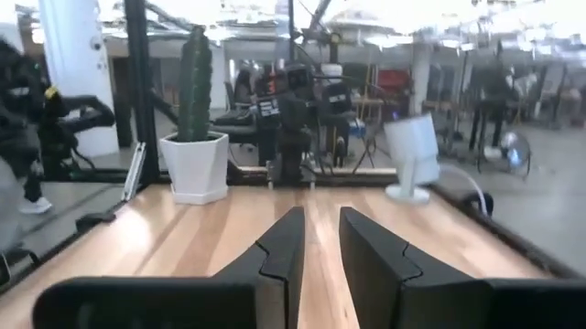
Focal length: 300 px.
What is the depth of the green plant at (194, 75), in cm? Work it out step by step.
True size: about 22.9 cm
Endpoints: (192, 140), (197, 25)
Size in the image = sqrt((197 - 192)^2 + (140 - 25)^2) = 115 px
Distance = focal length * true size / size in the image = 300 * 22.9 / 115 = 59.7 cm
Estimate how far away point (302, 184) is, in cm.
76.7
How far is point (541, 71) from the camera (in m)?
4.211
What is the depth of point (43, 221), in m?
0.543
